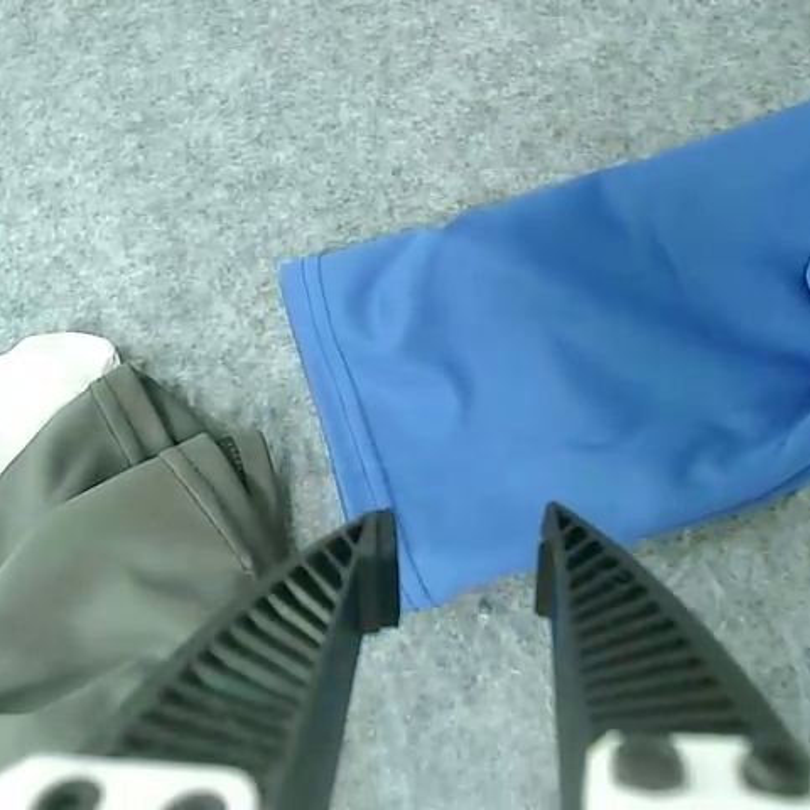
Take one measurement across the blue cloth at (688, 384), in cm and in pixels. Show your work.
True size ≈ 14.6 cm
Edges: (629, 162), (723, 513)
Size in pixels = √((723 - 629)² + (513 - 162)²) = 363 px
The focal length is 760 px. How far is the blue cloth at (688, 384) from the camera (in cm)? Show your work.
Distance = focal length × true size / size in pixels = 760 × 14.6 / 363 = 30.6 cm
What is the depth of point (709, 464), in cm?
27.9
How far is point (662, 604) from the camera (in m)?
0.103
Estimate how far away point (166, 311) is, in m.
0.332
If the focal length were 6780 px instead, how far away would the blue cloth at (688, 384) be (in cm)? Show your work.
Distance = focal length × true size / size in pixels = 6780 × 14.6 / 363 = 272.7 cm
